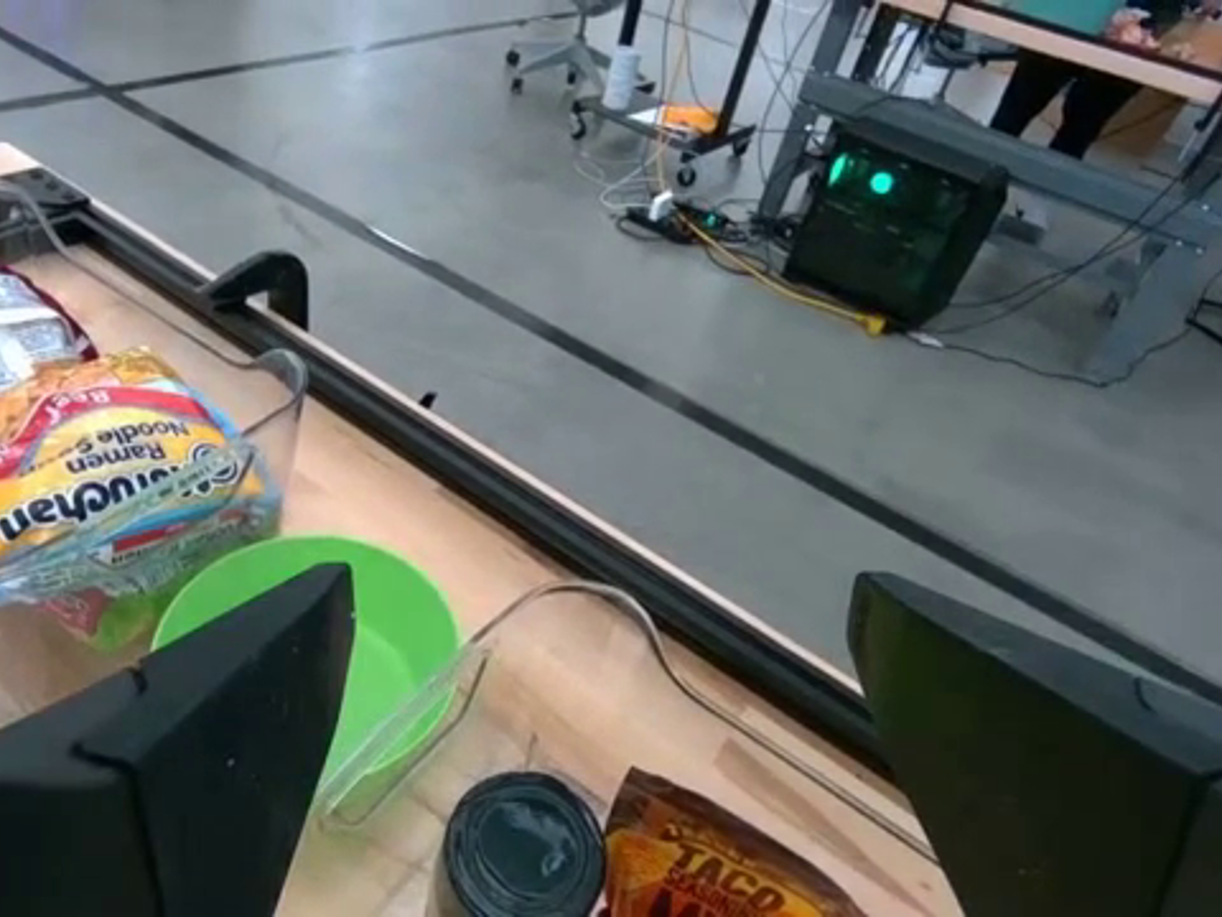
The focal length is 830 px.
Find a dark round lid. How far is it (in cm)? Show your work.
Pixel: (520, 857)
Opposite edges: (444, 844), (602, 844)
Size in the image = 602 - 444 = 158 px
True size ≈ 4.3 cm
Distance = focal length · true size / size in the image = 830 · 4.3 / 158 = 22.6 cm
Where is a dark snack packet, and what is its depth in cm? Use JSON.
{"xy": [696, 867], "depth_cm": 25.2}
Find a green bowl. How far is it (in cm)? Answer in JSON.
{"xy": [408, 635], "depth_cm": 37.5}
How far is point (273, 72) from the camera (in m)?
3.524
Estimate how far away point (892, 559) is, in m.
1.850
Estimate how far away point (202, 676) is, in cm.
7.2
